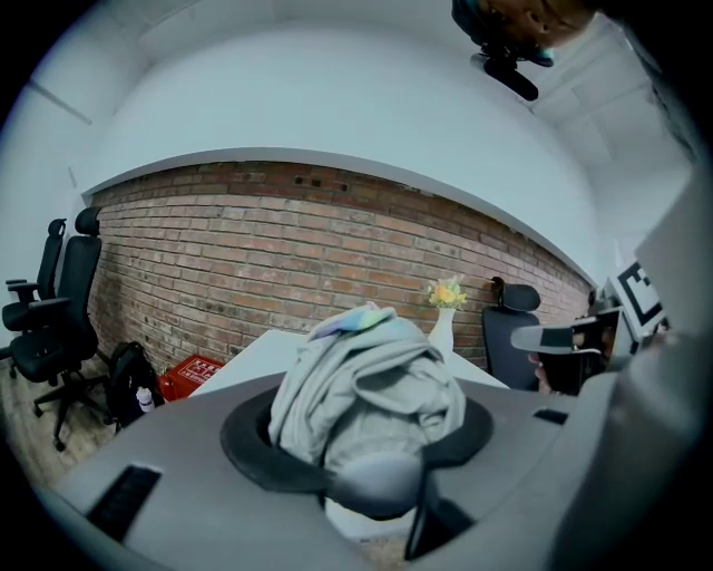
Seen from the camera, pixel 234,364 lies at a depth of 35.6 cm.
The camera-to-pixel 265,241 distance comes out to 63.7 cm.
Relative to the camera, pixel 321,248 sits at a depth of 66.3 cm.
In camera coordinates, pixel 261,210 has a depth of 62.8 cm.
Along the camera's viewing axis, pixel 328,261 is 66.8 cm out.
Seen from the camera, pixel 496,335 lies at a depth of 59.6 cm.
